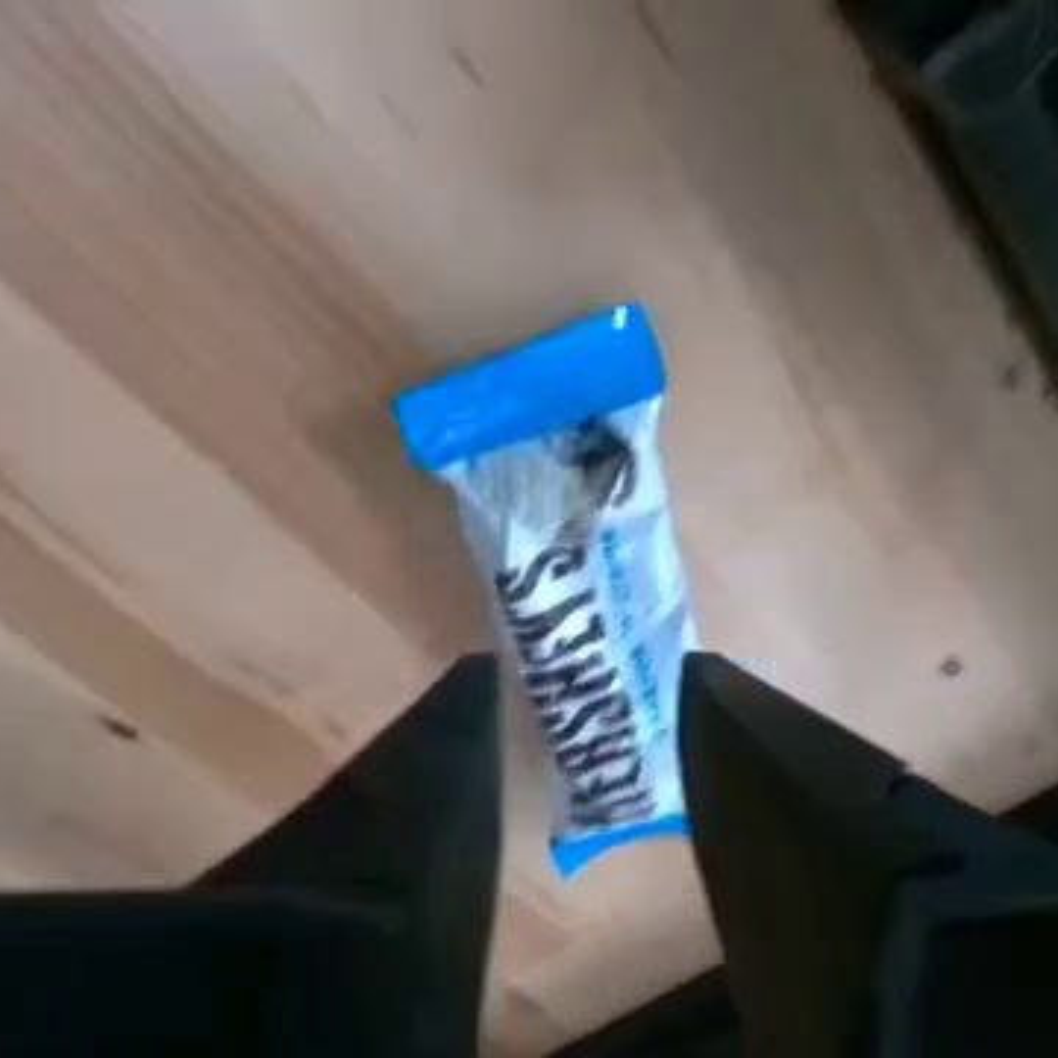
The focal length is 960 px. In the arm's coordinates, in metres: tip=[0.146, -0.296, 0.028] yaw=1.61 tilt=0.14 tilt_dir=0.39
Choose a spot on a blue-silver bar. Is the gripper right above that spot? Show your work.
Blue-silver bar: at (565, 601)
Spot straight below the gripper: (579, 594)
Gap right in the image ~ -0.002 m
Gap up in the image ~ -0.001 m
Image right, in the arm's axes = (cos(yaw), sin(yaw)) = (cos(1.61), sin(1.61)) = (-0.039, 0.999)
Image up, in the arm's axes = (-sin(yaw), cos(yaw)) = (-0.999, -0.039)
Move = gap right * image right + gap up * image up = -0.002 * (-0.039, 0.999) + (-0.001) * (-0.999, -0.039) = (0.001, -0.002) m
New position = tip + move = (0.146, -0.296) + (0.001, -0.002) = (0.147, -0.298) m
Distance to move = sqrt(0.001**2 + (-0.002)**2) = 0.002 m
Lined up (within 0.02 m)? 0.002 < 0.02, so yes
